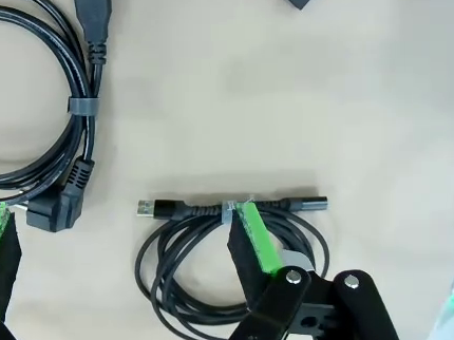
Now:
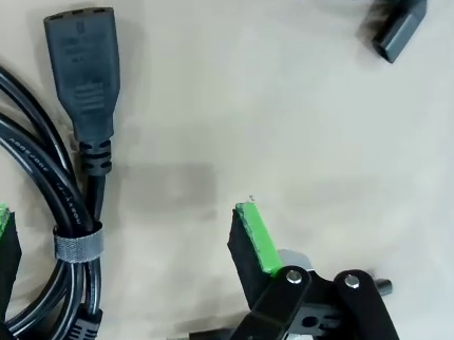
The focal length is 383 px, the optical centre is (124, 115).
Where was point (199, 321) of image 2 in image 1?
[165, 195]
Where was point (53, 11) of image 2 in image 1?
out of view
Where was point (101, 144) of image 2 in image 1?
[99, 44]
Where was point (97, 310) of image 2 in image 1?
[91, 159]
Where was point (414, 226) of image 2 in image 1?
[352, 155]
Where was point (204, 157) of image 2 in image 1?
[164, 62]
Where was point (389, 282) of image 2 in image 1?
[325, 197]
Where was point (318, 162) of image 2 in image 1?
[247, 77]
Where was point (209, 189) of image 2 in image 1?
[168, 85]
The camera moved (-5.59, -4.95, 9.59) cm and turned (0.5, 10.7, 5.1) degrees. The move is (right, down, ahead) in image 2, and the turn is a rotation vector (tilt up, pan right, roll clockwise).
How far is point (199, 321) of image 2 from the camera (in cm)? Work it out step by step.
Match in image 1: (165, 195)
Lens distortion: too large to triangulate
Depth by eye ≈ 18.2 cm
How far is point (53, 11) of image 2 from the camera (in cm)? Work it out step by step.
Match in image 1: out of view, so can't triangulate
Depth by eye ≈ 13.2 cm
